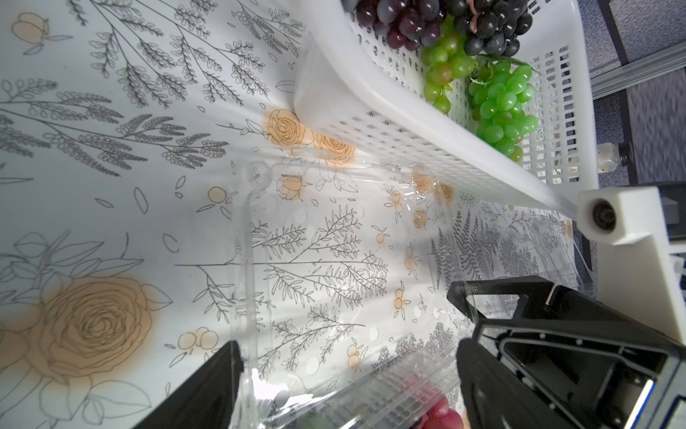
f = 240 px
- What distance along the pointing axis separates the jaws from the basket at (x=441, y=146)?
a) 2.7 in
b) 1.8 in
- b) 1.8 in
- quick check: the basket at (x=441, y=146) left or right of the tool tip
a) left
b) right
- b) right
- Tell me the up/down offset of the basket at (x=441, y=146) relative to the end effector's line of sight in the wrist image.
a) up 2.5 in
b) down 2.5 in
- a) up 2.5 in
